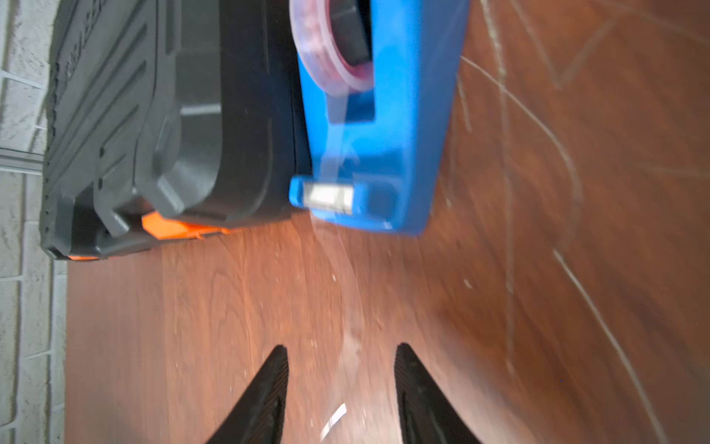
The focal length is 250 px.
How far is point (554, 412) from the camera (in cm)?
8.2
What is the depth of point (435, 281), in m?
0.105
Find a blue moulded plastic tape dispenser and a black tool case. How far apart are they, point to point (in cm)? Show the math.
Blue moulded plastic tape dispenser: at (378, 50), depth ≈ 8.1 cm
Black tool case: at (176, 105), depth ≈ 8.6 cm
Gap across the image ≈ 7.1 cm
Depth gap = 8.6 - 8.1 = 0.5 cm
Total distance = √(gap across the image² + depth gap²) = √(7.1² + 0.5²) = 7.1 cm
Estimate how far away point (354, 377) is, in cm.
12.6
